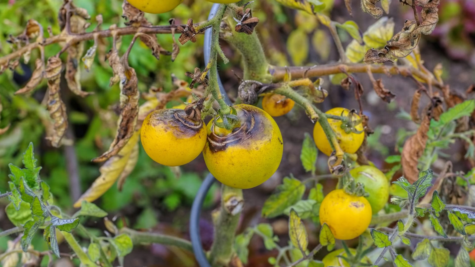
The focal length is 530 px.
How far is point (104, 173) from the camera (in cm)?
46.5
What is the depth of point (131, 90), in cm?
39.2
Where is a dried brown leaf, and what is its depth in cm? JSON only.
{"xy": [124, 115], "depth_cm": 39.5}
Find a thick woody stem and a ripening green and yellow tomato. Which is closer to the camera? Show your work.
Thick woody stem: pixel (350, 69), depth ≈ 42.0 cm
Ripening green and yellow tomato: pixel (244, 149), depth ≈ 31.6 cm
Comparison: 31.6 < 42.0
Closer: ripening green and yellow tomato
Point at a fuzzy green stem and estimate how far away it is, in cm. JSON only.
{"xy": [214, 60], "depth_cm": 30.8}
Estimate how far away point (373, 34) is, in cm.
46.3
